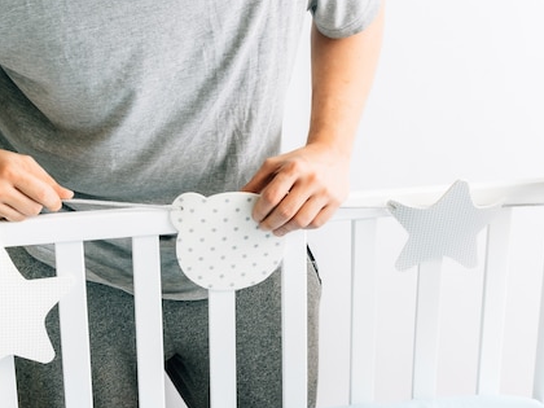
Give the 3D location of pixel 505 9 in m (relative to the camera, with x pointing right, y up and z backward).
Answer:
(0.29, 0.24, -1.14)

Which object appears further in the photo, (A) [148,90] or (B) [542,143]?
(B) [542,143]

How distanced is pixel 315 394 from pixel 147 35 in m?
0.47

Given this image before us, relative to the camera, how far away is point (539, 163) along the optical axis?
4.01ft

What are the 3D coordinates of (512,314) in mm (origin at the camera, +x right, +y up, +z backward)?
(343, -157, -1315)

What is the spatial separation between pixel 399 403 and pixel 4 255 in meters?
0.43

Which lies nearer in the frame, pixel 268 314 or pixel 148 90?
pixel 148 90

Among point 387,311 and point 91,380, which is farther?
point 387,311

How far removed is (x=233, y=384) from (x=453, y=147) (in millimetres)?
460

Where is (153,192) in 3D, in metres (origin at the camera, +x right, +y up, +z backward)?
(-0.12, 0.01, -0.92)

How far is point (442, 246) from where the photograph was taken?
934 mm

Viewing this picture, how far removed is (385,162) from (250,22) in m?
0.39

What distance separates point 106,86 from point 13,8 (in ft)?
0.36

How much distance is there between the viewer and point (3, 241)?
821mm

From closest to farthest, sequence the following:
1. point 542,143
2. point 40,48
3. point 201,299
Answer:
point 40,48
point 201,299
point 542,143

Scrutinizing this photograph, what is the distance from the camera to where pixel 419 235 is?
923mm

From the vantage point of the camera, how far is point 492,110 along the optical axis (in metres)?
1.19

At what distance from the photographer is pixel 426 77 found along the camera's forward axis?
1160 mm

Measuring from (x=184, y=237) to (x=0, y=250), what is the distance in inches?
6.4

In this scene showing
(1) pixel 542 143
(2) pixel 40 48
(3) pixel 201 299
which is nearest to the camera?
(2) pixel 40 48

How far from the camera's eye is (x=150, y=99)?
2.81 ft

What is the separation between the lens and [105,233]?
0.85 meters

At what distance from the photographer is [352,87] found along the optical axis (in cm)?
94
